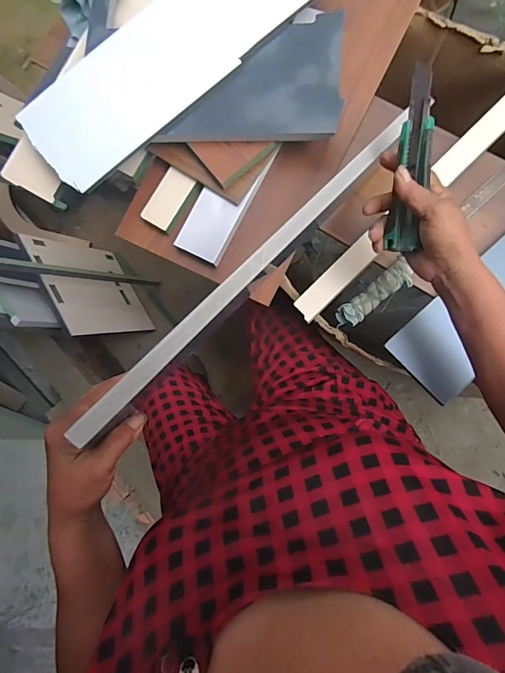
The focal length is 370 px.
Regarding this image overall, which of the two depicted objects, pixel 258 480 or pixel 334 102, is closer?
pixel 258 480

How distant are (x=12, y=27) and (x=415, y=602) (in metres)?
1.94

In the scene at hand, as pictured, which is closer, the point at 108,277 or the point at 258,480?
the point at 258,480

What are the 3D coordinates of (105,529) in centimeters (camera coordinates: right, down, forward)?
(-14.0, 18.4, 35.4)

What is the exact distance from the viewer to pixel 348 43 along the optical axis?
54.4 cm

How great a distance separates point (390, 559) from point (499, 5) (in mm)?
1634

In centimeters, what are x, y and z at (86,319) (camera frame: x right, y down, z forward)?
(-40.4, -4.2, 90.2)

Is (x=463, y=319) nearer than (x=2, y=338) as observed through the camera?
Yes

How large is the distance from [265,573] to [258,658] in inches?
1.49

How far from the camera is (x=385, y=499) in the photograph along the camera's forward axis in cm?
23.3

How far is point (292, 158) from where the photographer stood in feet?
1.80

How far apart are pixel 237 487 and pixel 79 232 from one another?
1.13 m

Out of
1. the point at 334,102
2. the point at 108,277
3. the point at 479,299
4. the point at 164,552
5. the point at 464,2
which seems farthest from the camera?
the point at 464,2

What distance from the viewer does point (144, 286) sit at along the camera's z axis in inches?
45.71

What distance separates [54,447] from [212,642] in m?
0.20

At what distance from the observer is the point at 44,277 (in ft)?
2.81

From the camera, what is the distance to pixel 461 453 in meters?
0.98

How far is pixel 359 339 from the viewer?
918 millimetres

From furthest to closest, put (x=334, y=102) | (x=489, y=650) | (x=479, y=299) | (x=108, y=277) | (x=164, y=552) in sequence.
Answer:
(x=108, y=277) > (x=334, y=102) > (x=479, y=299) > (x=164, y=552) > (x=489, y=650)

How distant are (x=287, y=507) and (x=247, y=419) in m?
0.21

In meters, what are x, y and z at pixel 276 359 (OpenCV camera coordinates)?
(0.037, 0.036, 0.580)

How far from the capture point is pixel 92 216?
115.6 cm

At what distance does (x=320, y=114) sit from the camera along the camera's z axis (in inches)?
19.37
